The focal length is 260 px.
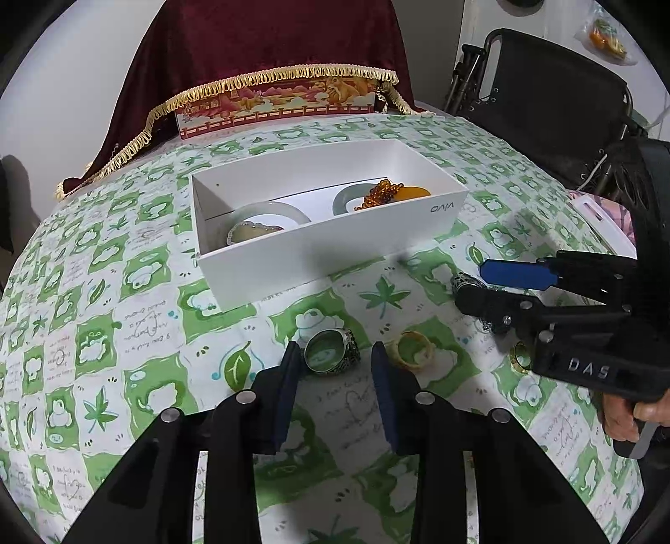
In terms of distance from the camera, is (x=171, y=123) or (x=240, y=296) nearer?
(x=240, y=296)

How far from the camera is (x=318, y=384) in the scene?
0.384ft

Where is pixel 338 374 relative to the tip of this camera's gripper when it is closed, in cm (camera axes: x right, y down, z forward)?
(0.2, 0.9, -0.9)

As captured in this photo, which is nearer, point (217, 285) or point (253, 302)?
point (217, 285)

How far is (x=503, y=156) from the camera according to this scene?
0.372 m

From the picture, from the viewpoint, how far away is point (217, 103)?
1.126 feet

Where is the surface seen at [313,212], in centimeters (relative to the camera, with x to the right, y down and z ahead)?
(-1.7, -5.7, 19.8)

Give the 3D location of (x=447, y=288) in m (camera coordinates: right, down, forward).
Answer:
(0.074, 0.003, 0.161)

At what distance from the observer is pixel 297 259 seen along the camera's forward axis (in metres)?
0.137

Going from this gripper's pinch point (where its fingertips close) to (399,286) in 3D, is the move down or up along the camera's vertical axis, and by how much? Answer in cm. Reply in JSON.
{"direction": "up", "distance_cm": 3.3}

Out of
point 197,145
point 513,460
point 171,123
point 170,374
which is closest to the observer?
point 513,460

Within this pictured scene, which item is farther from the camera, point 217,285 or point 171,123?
point 171,123

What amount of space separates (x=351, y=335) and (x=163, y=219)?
193 mm

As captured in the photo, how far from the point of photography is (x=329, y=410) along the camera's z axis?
10.9 centimetres

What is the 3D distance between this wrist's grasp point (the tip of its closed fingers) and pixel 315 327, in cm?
1.8

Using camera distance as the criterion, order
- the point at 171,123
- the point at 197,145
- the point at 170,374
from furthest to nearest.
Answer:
1. the point at 171,123
2. the point at 197,145
3. the point at 170,374

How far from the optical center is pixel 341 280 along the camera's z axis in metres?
0.160

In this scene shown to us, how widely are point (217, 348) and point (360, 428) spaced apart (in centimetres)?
8.2

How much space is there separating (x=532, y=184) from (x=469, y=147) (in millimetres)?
130

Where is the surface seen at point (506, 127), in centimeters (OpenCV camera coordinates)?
(48.7, -44.6, 51.0)

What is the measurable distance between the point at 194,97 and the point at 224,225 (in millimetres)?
334

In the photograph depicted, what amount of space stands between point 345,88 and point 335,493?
22.68 inches

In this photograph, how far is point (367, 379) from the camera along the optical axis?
0.394 feet

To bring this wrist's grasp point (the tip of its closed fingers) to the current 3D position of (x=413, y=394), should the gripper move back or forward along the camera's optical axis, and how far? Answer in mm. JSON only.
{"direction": "back", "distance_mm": 55}

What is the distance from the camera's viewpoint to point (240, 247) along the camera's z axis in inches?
4.43

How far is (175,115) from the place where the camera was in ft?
1.076

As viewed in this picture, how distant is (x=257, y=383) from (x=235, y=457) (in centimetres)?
3.4
